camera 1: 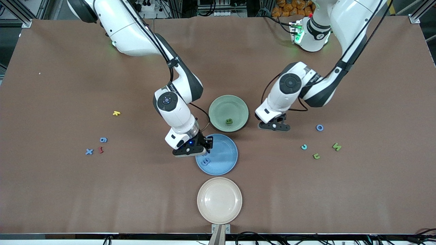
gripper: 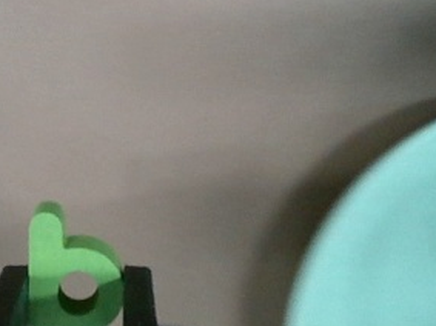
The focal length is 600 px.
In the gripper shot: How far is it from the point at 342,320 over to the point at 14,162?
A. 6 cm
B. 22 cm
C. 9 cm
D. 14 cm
D. 14 cm
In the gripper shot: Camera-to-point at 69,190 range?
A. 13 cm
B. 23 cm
B. 23 cm
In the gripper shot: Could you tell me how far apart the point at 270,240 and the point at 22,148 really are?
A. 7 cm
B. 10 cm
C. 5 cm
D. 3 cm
B. 10 cm
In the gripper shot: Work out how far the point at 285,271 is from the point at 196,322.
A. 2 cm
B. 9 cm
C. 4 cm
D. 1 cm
C. 4 cm
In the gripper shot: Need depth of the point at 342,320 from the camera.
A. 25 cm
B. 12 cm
A. 25 cm
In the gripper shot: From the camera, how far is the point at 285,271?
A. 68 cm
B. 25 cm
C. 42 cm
B. 25 cm
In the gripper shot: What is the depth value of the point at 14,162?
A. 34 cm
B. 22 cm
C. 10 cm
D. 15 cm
B. 22 cm
